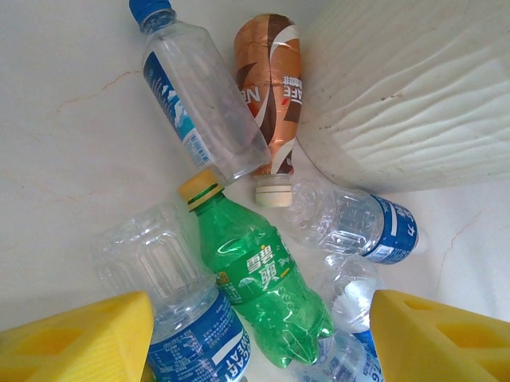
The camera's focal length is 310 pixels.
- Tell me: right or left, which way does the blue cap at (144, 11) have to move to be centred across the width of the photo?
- right
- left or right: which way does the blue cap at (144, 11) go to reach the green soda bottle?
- right
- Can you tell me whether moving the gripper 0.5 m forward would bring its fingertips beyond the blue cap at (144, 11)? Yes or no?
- yes
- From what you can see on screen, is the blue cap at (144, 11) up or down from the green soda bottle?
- up
